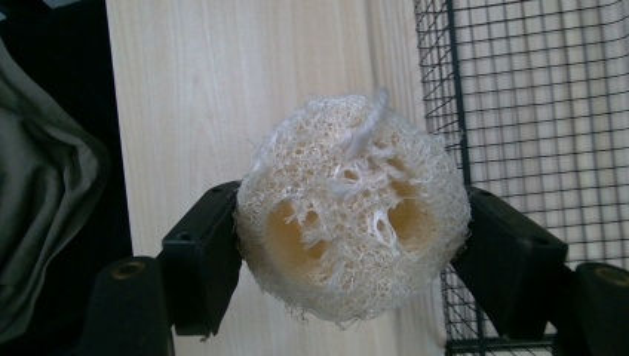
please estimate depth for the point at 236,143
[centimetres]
25.5
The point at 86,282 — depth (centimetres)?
35.0
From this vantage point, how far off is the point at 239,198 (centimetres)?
7.5
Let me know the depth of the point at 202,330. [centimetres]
7.0
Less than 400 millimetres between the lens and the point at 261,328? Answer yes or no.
yes
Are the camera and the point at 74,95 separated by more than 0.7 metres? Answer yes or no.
no
